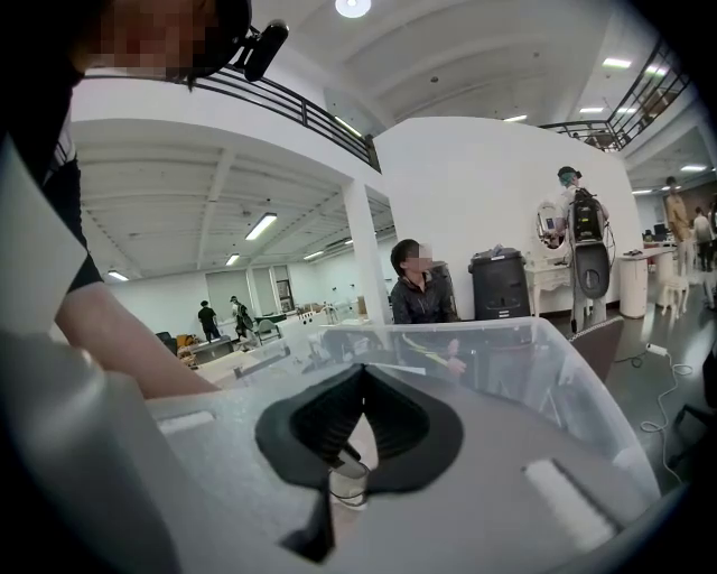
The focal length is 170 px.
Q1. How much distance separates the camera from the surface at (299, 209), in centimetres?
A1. 303 cm.

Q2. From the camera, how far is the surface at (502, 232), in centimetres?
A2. 190 cm.

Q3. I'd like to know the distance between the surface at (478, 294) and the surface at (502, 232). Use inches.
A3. 44 in.

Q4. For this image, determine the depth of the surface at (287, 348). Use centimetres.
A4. 46 cm.

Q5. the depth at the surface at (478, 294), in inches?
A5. 63 in.

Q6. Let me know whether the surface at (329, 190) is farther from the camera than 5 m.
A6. Nope.

